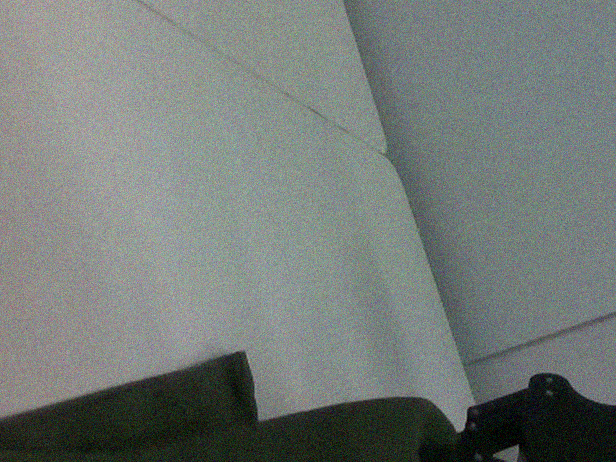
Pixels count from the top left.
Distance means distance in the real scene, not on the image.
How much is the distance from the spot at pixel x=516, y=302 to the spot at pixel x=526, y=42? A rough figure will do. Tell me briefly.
23 cm or so.
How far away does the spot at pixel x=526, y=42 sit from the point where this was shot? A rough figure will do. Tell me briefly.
Somewhere near 88 cm.
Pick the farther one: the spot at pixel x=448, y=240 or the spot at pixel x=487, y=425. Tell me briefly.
The spot at pixel x=448, y=240 is the farther one.
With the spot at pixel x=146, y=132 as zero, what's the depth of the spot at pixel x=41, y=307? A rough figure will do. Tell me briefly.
Around -12 cm, I think.
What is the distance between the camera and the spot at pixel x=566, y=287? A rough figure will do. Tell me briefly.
The camera is 85 cm from the spot at pixel x=566, y=287.
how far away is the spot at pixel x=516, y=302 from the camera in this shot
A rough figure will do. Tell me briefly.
Close to 87 cm.
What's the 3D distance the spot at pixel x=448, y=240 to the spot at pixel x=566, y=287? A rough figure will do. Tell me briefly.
Estimated: 11 cm.
